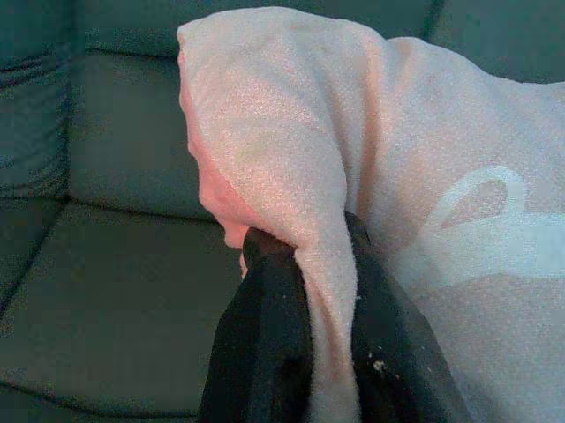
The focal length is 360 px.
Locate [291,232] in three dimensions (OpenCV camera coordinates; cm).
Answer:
(0.1, 0.4, 6.9)

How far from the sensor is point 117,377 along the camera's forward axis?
1.261 feet

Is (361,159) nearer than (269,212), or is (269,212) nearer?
(269,212)

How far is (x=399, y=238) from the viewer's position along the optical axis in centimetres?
9.7

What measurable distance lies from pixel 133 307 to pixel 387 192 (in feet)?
1.35

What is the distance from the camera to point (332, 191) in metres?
0.08

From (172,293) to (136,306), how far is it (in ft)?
0.15

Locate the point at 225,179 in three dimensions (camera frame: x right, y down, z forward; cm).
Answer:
(-1.5, -0.8, 8.7)

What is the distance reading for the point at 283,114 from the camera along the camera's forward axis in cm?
8.9

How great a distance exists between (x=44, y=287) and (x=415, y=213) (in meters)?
0.47

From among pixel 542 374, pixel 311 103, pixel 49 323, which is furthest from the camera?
pixel 49 323

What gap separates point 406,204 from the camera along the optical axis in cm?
9.8

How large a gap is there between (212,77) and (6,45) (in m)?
0.46

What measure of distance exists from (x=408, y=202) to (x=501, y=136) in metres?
0.04

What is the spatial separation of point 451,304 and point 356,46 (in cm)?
8.6

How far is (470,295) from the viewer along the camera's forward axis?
0.265 feet

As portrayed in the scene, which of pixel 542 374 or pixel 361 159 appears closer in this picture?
pixel 542 374

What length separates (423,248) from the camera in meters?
0.09

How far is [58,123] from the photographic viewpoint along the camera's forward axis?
47.9 centimetres

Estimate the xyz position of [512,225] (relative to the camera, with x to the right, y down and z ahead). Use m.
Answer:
(0.056, 0.003, 0.087)

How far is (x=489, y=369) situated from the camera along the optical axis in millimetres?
71

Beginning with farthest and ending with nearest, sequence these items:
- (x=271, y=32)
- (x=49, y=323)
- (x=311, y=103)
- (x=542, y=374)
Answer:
(x=49, y=323), (x=271, y=32), (x=311, y=103), (x=542, y=374)

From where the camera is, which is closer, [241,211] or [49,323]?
[241,211]
